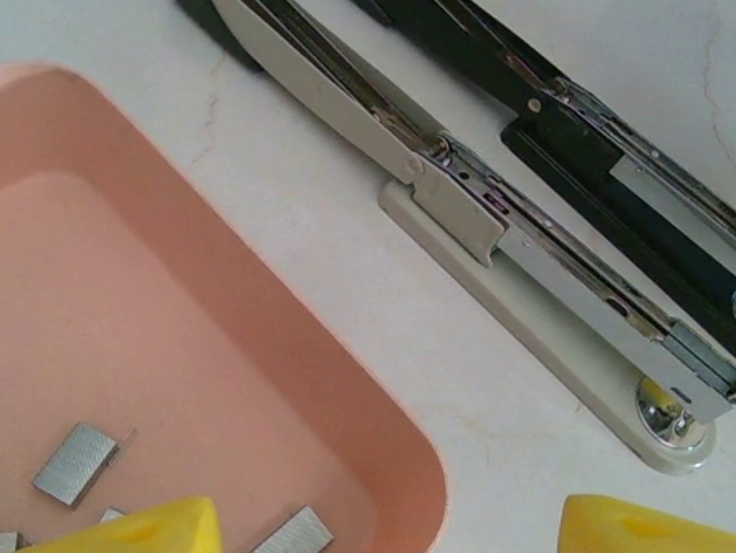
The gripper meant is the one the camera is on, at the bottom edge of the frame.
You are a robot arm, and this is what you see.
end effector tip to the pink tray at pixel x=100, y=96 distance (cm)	16
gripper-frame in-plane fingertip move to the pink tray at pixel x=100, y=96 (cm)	left: 9, up: 4
